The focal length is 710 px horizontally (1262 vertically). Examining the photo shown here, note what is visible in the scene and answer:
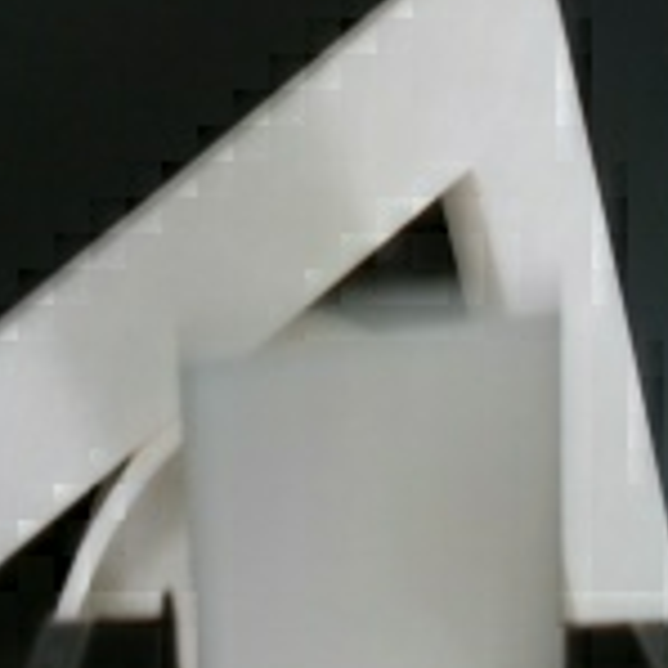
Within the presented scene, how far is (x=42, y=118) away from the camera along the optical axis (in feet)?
0.477

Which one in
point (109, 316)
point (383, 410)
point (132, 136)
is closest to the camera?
point (383, 410)

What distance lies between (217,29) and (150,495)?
2.24 inches

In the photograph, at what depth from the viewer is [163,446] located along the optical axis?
0.127 metres

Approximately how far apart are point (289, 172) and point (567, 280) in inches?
2.09

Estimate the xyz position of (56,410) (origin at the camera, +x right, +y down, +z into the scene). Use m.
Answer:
(-0.049, 0.008, 0.123)

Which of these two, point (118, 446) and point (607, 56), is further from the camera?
point (607, 56)

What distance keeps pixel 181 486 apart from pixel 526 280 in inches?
2.90

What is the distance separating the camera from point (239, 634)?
94 millimetres

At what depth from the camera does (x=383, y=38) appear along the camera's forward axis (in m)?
0.124

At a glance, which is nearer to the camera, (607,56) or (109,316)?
(109,316)

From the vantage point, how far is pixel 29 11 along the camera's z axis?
14.3 centimetres

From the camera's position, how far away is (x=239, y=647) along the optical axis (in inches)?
3.69

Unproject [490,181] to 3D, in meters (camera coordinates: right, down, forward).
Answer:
(0.029, -0.016, 0.130)

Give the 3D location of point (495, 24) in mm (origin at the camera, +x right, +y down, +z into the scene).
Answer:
(29, -31, 127)

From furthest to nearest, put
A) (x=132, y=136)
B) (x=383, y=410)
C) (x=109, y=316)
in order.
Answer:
1. (x=132, y=136)
2. (x=109, y=316)
3. (x=383, y=410)

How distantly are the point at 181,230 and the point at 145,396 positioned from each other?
1.8cm

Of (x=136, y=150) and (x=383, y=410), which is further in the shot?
(x=136, y=150)

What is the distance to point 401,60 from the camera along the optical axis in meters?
0.125

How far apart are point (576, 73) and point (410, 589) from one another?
0.100 meters

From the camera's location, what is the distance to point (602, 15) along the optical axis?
160 mm

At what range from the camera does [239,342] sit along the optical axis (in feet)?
0.415

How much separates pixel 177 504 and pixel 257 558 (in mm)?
61
